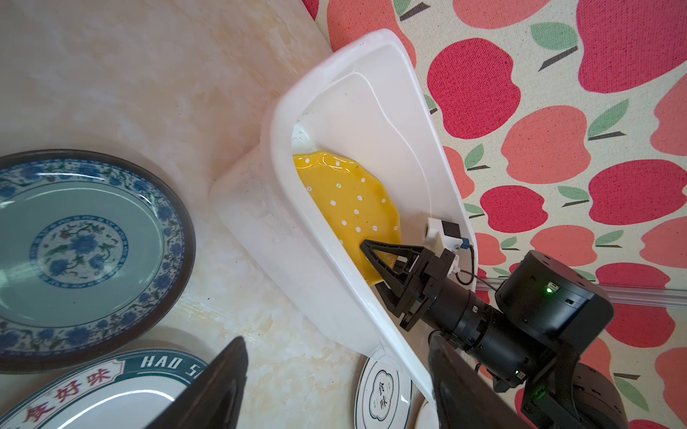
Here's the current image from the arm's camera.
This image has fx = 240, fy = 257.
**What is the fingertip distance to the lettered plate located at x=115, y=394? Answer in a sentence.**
Distance from the claw tips to the lettered plate located at x=115, y=394 is estimated at 0.226 m.

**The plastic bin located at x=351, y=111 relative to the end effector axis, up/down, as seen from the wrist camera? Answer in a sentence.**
Aligning the fingers with the plastic bin, as seen in the wrist camera, takes a vertical move of 0.055 m up.

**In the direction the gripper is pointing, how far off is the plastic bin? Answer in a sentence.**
Along the gripper's pointing direction, the plastic bin lies ahead of the fingertips by 0.280 m.

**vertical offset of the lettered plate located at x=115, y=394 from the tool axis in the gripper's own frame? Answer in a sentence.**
The TCP, moving up or down in the gripper frame to center on the lettered plate located at x=115, y=394, needs to go 0.126 m down.

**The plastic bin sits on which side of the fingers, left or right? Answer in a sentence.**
Horizontally, the plastic bin is offset from the gripper to the right.

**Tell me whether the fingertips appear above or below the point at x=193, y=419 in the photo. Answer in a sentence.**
In the photo, the fingertips are above the point at x=193, y=419.

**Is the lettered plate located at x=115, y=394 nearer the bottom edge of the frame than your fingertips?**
Yes.

